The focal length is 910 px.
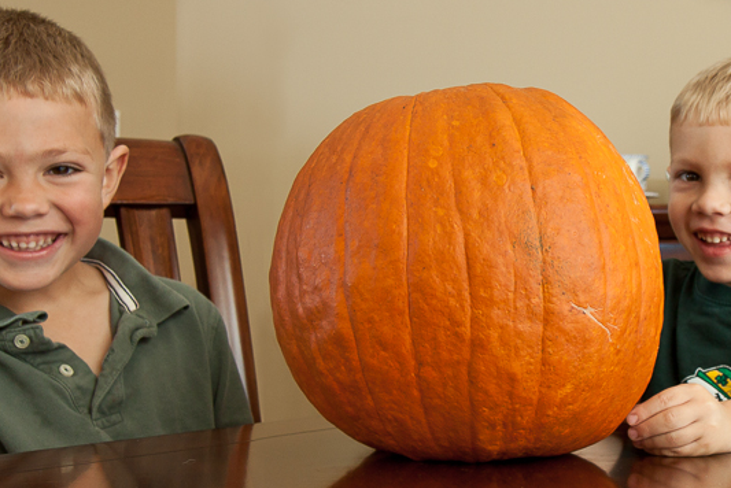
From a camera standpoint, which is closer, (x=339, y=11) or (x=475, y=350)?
(x=475, y=350)

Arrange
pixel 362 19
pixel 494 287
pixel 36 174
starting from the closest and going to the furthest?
pixel 494 287 → pixel 36 174 → pixel 362 19

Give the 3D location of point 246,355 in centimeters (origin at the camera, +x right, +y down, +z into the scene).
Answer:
(-15, 14, 112)

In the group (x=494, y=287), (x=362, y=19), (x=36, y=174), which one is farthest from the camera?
(x=362, y=19)

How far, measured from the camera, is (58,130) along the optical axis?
0.92 metres

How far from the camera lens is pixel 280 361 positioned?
2255 mm

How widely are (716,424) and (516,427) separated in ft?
0.55

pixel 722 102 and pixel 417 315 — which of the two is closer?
pixel 417 315

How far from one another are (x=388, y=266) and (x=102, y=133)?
54 cm

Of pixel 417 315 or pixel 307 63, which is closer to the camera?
pixel 417 315

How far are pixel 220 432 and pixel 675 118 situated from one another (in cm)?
63

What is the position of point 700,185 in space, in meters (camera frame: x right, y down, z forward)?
(0.37, -0.07, 1.01)

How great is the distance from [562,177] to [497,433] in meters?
0.17

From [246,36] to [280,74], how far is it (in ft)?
0.50

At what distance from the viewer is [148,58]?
237 centimetres

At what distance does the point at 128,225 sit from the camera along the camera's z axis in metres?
1.12

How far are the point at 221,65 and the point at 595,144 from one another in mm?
1867

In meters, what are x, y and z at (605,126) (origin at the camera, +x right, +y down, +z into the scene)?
(0.51, -0.25, 1.90)

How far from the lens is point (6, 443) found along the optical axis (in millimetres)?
850

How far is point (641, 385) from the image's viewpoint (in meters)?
0.64

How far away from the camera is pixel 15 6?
2.03 meters

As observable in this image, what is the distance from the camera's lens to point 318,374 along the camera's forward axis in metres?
0.63

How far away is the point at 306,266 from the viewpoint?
62cm
